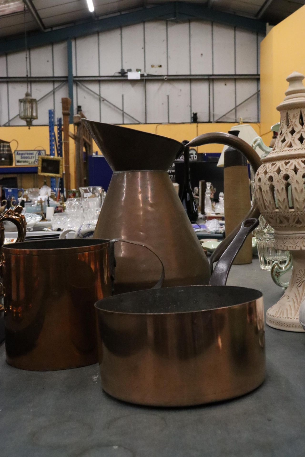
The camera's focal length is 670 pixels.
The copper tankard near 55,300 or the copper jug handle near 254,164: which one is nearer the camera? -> copper tankard
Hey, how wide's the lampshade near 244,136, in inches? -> 12.1
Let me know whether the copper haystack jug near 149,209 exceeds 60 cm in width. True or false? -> False.
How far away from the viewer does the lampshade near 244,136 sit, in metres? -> 4.005
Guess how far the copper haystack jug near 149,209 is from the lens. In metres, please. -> 1.023
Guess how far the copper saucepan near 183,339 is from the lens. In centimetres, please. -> 76.6
